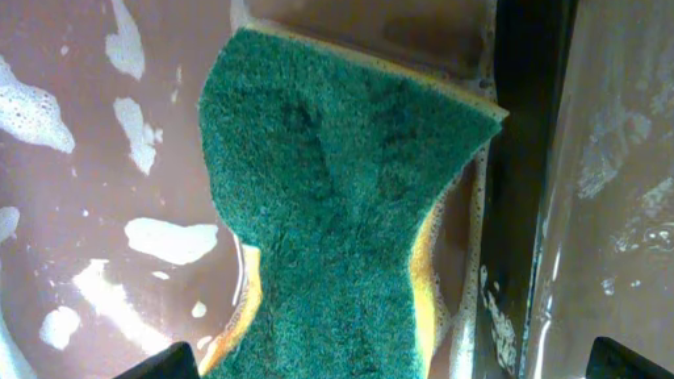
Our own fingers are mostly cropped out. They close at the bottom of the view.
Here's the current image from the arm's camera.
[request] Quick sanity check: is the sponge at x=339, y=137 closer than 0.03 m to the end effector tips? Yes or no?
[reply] no
